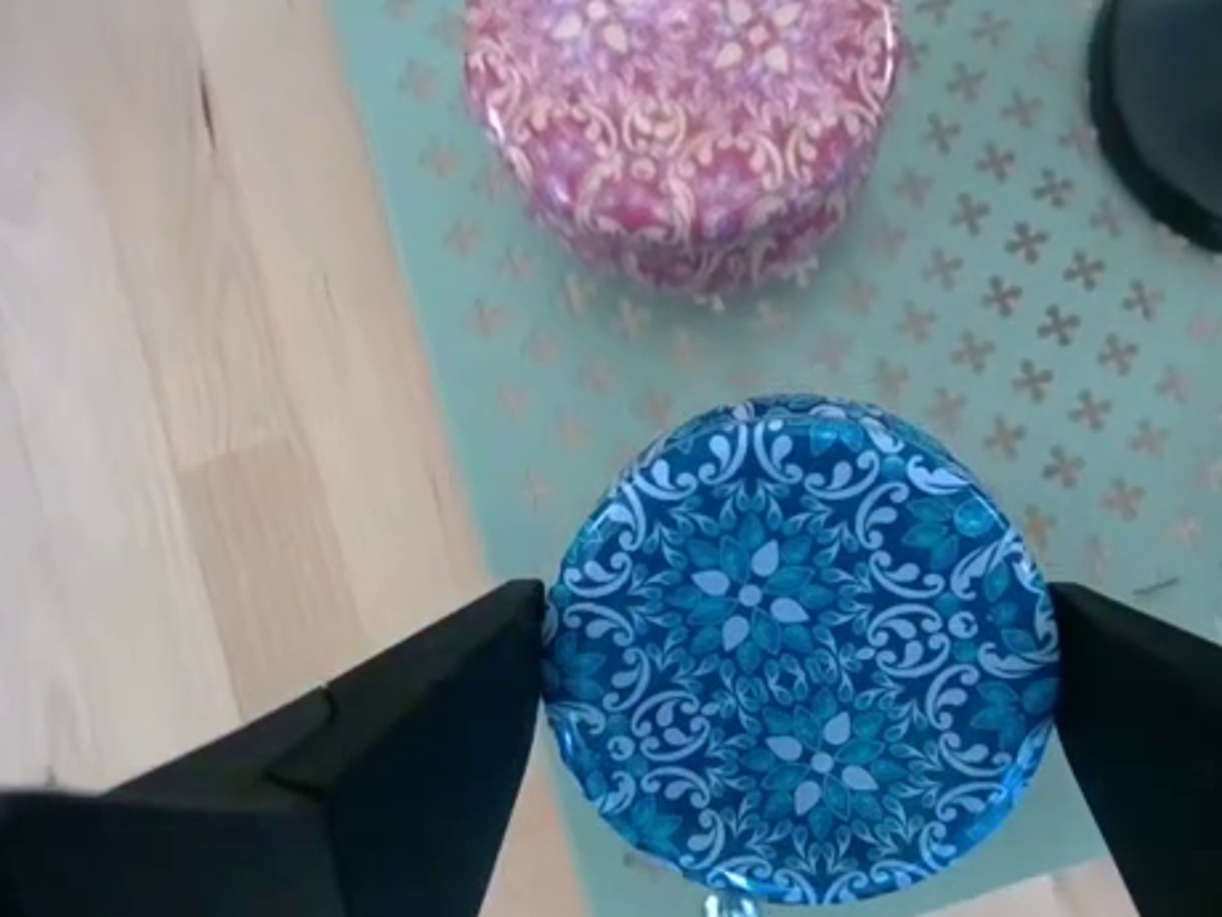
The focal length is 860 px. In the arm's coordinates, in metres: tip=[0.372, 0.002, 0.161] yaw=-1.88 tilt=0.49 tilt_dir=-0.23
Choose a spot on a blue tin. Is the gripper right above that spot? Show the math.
Blue tin: pixel (800, 639)
Where the gripper would land: (804, 618)
Offset right in the image ≈ -0.001 m
Offset up in the image ≈ -0.001 m
Image right, in the arm's axes = (cos(yaw), sin(yaw)) = (cos(-1.88), sin(-1.88)) = (-0.304, -0.953)
Image up, in the arm's axes = (-sin(yaw), cos(yaw)) = (0.953, -0.304)
Move = offset right × image right + offset up × image up = -0.001 × (-0.304, -0.953) + (-0.001) × (0.953, -0.304) = (-0.001, 0.001) m
New position = tip + move = (0.372, 0.002) + (-0.001, 0.001) = (0.371, 0.003) m
Distance to move = √((-0.001)² + 0.001²) = 0.001 m
Lined up (within 0.02 m)? 0.001 < 0.02, so yes
